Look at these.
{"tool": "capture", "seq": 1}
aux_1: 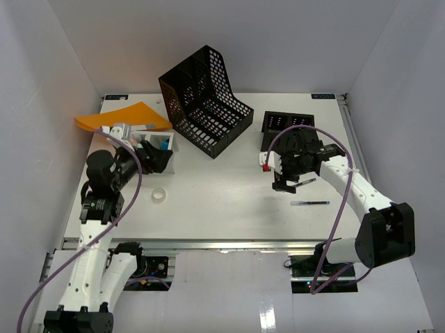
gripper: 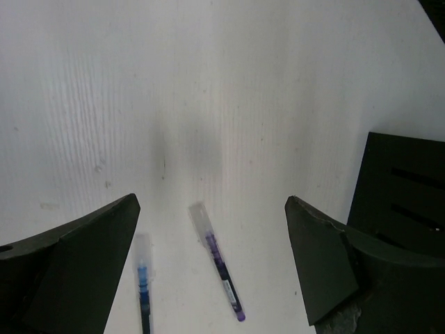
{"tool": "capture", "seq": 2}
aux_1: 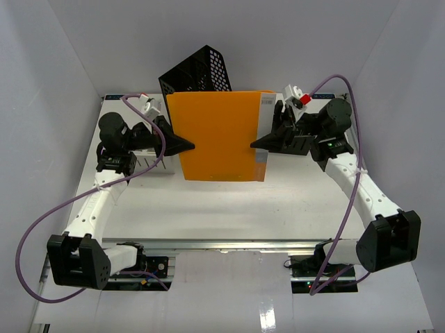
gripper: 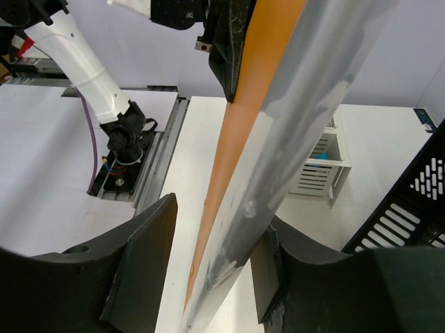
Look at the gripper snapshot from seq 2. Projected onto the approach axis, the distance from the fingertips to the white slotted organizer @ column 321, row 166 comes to 237 millimetres.
